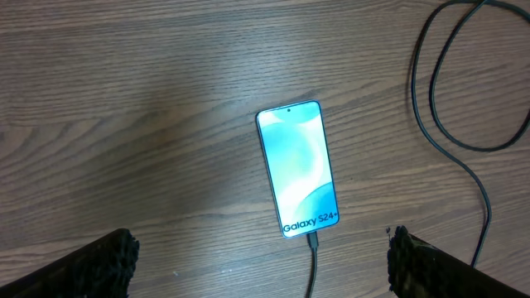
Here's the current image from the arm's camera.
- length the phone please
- 16cm
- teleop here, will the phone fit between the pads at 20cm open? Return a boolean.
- true
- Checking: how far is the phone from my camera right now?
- 31cm
